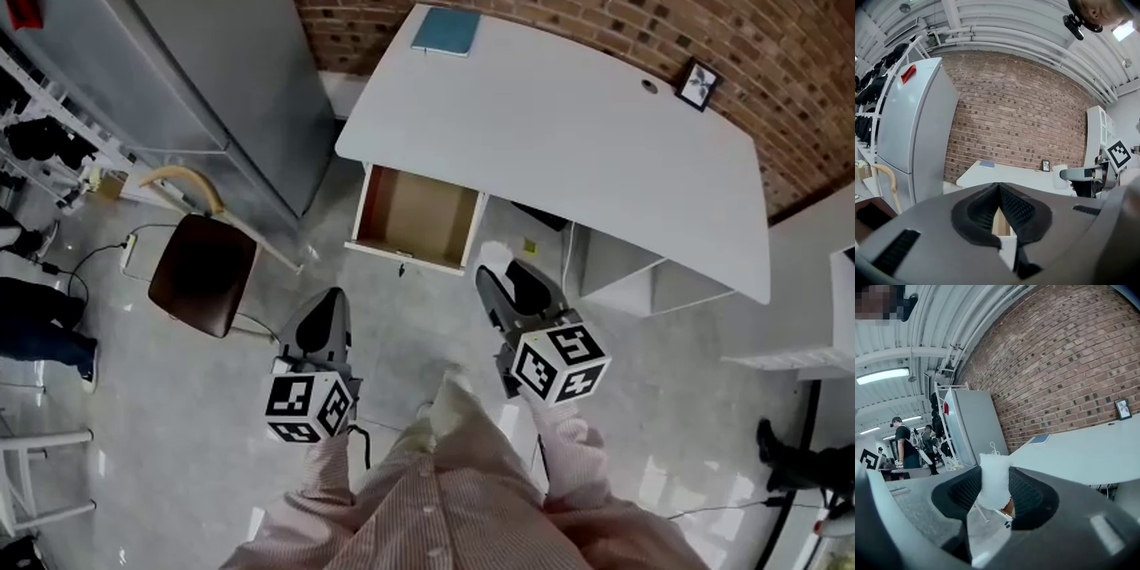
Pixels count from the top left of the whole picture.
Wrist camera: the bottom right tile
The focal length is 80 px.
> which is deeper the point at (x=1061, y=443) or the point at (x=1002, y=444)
The point at (x=1002, y=444)
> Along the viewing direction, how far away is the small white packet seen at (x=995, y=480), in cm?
10.1 centimeters
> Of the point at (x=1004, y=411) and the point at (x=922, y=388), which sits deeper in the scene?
The point at (x=922, y=388)
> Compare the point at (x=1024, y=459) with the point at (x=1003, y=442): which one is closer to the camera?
The point at (x=1024, y=459)
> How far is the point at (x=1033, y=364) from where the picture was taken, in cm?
70.7 centimeters
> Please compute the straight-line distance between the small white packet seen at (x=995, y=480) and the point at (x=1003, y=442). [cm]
104.3 centimeters
